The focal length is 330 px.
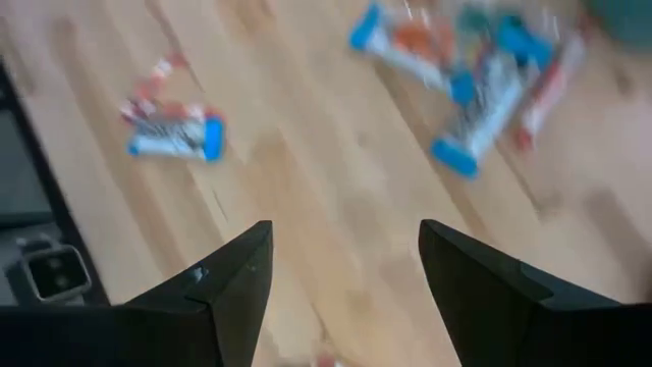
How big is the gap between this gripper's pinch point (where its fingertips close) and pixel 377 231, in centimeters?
14.3

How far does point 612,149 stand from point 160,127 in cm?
33.4

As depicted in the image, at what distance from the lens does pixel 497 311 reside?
0.070 meters

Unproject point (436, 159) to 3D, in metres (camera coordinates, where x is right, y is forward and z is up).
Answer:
(0.079, 0.237, 0.015)

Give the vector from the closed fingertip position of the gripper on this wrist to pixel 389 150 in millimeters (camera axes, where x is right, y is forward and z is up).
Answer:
(37, 136, 41)

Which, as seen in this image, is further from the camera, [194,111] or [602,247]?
[194,111]

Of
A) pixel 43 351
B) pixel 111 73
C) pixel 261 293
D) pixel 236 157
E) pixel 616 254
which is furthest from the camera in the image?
pixel 111 73

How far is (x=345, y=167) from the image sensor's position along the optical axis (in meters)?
0.254

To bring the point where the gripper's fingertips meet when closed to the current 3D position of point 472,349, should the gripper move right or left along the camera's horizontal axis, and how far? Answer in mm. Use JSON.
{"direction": "right", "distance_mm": 25}

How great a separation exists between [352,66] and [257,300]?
8.18 inches

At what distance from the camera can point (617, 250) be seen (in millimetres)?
208

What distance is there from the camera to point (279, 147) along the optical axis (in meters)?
0.269

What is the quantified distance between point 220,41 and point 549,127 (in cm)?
26.0

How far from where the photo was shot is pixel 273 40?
26.9 cm

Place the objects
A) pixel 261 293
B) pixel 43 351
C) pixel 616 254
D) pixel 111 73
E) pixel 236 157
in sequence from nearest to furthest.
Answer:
pixel 43 351 < pixel 261 293 < pixel 616 254 < pixel 236 157 < pixel 111 73

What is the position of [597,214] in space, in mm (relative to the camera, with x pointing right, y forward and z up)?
(174, 211, -22)

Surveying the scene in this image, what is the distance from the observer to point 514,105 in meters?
0.217

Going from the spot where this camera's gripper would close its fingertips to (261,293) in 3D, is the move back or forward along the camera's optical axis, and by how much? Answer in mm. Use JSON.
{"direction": "back", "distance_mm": 20}

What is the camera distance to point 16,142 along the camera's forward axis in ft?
1.103

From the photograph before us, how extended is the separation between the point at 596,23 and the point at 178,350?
0.278 meters

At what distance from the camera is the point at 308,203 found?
0.861 feet

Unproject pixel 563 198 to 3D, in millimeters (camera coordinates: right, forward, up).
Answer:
(156, 216, -12)

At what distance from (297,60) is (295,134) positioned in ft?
0.191

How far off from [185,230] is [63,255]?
0.117 metres

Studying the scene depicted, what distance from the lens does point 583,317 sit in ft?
0.166

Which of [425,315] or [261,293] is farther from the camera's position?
[425,315]

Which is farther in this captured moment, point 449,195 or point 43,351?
point 449,195
